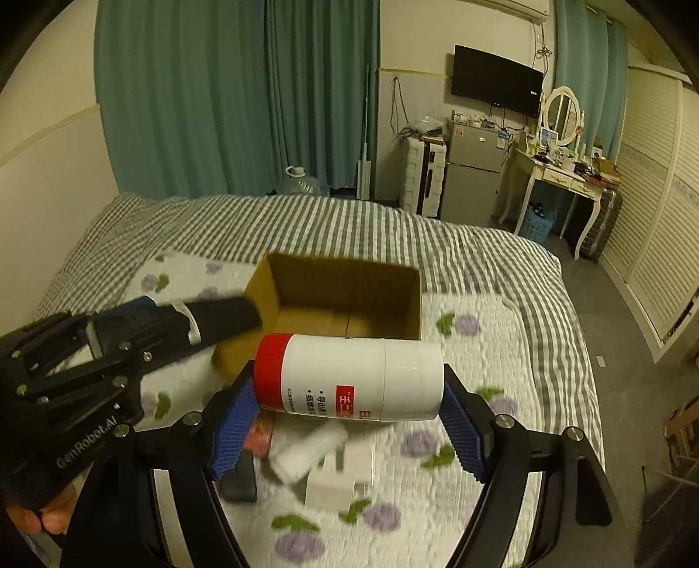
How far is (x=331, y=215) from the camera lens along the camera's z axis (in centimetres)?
64.5

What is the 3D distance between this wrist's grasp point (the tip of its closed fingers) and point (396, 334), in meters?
0.30

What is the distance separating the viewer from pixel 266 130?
5.924ft

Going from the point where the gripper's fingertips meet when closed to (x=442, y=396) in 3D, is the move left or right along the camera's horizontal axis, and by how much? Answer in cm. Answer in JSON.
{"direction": "right", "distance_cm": 3.6}

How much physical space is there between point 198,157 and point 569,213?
2.78 metres

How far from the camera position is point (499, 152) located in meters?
1.55

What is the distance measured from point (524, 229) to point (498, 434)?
2235 mm

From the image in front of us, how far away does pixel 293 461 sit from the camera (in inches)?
10.43

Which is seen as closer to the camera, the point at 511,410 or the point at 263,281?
the point at 511,410

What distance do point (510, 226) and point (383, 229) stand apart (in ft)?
6.36

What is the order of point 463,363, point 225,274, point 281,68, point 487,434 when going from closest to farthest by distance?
point 487,434, point 463,363, point 225,274, point 281,68

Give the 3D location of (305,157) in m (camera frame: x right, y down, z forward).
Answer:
(-0.358, -1.168, 2.087)

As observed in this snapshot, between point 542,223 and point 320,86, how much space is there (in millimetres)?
2040

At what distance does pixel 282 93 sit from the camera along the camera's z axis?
5.537 feet

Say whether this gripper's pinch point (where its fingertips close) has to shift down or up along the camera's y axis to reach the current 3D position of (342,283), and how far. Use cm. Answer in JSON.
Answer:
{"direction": "up", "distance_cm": 5.2}

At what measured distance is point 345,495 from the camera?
0.24 metres

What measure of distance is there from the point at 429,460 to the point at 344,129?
228.2 cm

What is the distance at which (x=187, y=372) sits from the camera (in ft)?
1.20

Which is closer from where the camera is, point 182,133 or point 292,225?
point 292,225

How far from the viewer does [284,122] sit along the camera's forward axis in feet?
6.10

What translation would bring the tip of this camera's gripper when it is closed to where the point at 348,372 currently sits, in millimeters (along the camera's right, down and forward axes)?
(0, -7, -30)

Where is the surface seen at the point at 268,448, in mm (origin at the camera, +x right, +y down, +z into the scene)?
(-103, 201, 302)

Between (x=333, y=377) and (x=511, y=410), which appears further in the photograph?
(x=511, y=410)

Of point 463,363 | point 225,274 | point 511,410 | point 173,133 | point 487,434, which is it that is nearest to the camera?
point 487,434

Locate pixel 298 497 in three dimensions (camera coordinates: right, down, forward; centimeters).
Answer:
(-5.8, 24.2, 25.2)

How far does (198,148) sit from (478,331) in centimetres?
153.0

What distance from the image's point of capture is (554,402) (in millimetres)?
273
